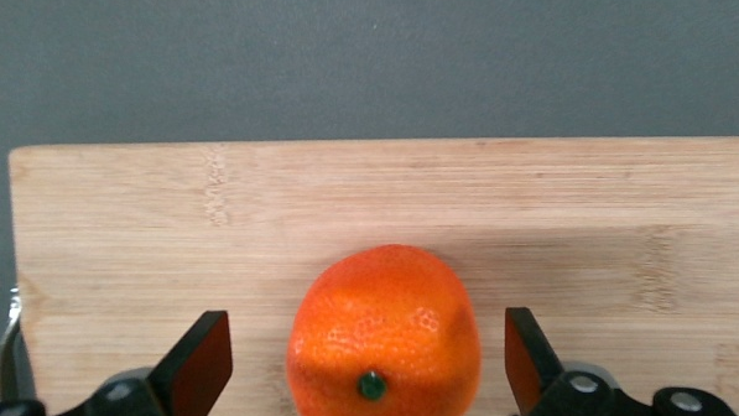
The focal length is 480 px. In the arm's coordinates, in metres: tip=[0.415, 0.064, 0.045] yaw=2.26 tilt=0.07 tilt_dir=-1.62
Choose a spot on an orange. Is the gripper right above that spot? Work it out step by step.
Orange: pixel (384, 347)
Where the gripper would land: (369, 341)
Gap right in the picture ≈ 0.006 m
Gap up in the picture ≈ 0.006 m
Picture right, in the arm's axes = (cos(yaw), sin(yaw)) = (cos(2.26), sin(2.26)) = (-0.636, 0.772)
Picture up, in the arm's axes = (-sin(yaw), cos(yaw)) = (-0.772, -0.636)
Move = gap right * picture right + gap up * picture up = 0.006 * (-0.636, 0.772) + 0.006 * (-0.772, -0.636) = (-0.008, 0.001) m
Goal = tip + move = (0.415, 0.064) + (-0.008, 0.001) = (0.407, 0.065) m
Distance to move = sqrt((-0.008)^2 + 0.001^2) = 0.008 m
Lined up (within 0.02 m)? 0.008 < 0.02, so yes
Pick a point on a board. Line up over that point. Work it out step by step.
Board: pixel (495, 204)
Where the gripper would land: (369, 341)
Gap right in the picture ≈ 0.049 m
Gap up in the picture ≈ 0.042 m
Picture right, in the arm's axes = (cos(yaw), sin(yaw)) = (cos(2.26), sin(2.26)) = (-0.636, 0.772)
Picture up, in the arm's axes = (-sin(yaw), cos(yaw)) = (-0.772, -0.636)
Move = gap right * picture right + gap up * picture up = 0.049 * (-0.636, 0.772) + 0.042 * (-0.772, -0.636) = (-0.064, 0.011) m
Goal = tip + move = (0.415, 0.064) + (-0.064, 0.011) = (0.351, 0.075) m
Distance to move = sqrt((-0.064)^2 + 0.011^2) = 0.065 m
Already lined up (within 0.02 m)? 0.065 >= 0.02, so no
